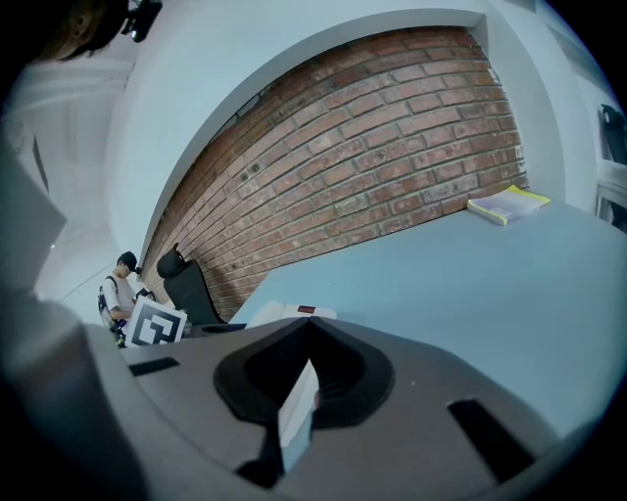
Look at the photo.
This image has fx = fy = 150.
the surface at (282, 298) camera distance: 46.1 cm.
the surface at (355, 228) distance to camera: 53.5 cm.
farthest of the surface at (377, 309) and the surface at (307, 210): The surface at (307, 210).
